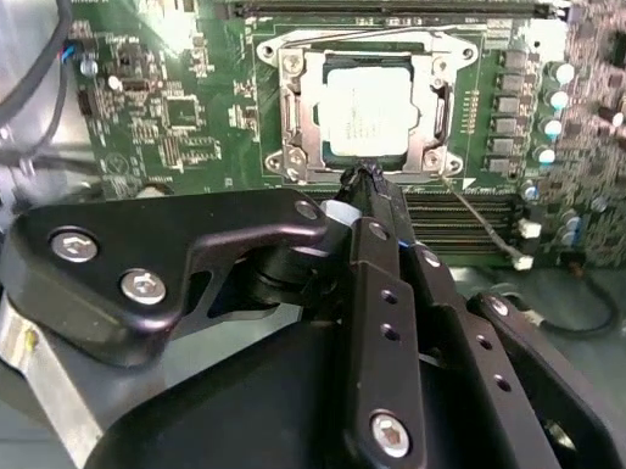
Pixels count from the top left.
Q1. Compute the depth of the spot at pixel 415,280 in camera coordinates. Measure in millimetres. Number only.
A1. 117

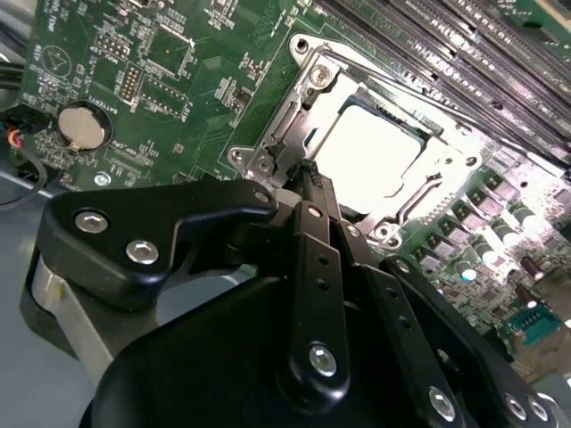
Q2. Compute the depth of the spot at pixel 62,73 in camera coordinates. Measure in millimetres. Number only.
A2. 151

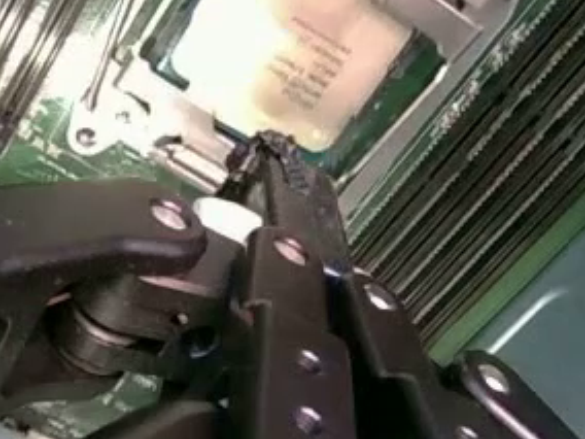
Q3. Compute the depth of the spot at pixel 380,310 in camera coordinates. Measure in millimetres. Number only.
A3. 129

